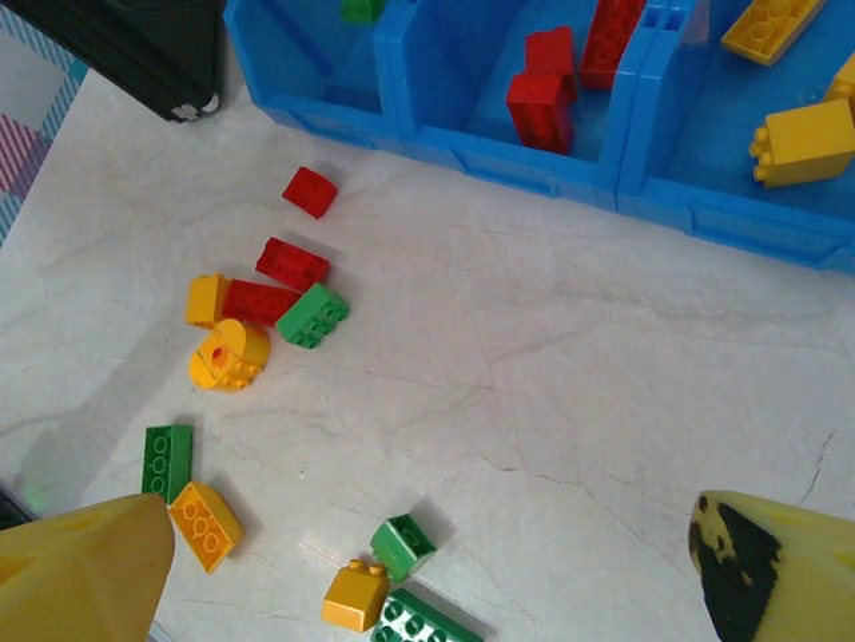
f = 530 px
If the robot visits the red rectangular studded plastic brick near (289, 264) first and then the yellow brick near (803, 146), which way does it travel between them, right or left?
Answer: Right.
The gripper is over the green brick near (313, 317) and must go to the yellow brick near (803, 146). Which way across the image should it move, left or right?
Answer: Right.
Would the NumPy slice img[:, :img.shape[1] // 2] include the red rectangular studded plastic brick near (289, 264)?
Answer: Yes.
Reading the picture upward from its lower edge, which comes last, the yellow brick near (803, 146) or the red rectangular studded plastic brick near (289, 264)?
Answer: The yellow brick.
